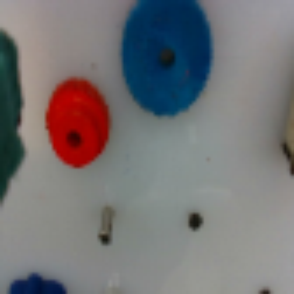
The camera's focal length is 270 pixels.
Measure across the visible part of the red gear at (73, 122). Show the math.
Real size ≈ 6.6 cm
Edge pixels: (47, 122), (106, 122)
Size in the image = 106 − 47 = 59 px
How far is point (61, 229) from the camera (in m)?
0.366
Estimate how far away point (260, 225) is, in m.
0.343
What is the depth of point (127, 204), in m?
0.344
